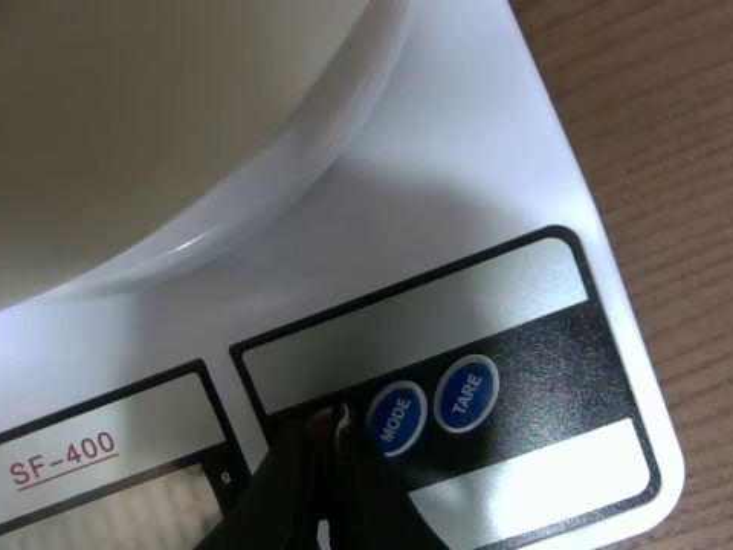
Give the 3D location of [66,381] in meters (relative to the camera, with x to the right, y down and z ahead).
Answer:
(-0.059, 0.021, 0.093)

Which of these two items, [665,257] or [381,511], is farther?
[665,257]

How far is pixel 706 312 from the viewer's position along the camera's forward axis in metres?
0.112

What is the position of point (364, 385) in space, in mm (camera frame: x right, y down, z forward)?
(-1, 21, 94)

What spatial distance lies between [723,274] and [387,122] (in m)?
0.081

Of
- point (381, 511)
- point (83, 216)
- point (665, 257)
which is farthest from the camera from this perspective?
point (665, 257)

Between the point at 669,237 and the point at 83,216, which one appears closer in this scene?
the point at 83,216

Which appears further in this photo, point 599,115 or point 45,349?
point 599,115

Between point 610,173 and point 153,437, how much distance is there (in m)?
0.112

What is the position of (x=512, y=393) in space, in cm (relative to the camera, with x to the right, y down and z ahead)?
(2.7, 2.2, 9.5)

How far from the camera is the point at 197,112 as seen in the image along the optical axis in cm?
9.1

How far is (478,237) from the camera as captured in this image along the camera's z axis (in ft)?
0.307

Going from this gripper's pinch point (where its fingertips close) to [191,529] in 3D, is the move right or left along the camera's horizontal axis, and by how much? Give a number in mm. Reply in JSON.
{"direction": "left", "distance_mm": 26}

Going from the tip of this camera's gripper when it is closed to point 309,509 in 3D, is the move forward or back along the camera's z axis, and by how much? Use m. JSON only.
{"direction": "back", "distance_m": 0.019}

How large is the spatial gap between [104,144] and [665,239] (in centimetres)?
11.8

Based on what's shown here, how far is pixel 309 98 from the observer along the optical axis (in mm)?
91

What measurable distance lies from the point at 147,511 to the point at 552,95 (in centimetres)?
12.3

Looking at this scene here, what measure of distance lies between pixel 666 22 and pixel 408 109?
68mm

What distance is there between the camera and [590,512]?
0.097 meters

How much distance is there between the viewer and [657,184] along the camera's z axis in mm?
113

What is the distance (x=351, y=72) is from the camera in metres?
0.092

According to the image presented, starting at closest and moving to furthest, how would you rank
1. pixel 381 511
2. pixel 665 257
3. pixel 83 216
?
pixel 381 511
pixel 83 216
pixel 665 257

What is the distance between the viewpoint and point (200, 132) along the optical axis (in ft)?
0.299

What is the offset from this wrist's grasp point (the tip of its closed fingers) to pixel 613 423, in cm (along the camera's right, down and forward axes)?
(5.4, -0.6, 0.1)

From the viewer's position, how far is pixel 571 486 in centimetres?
9.6

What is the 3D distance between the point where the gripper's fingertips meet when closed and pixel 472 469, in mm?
28

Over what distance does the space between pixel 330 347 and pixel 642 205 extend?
0.076 meters
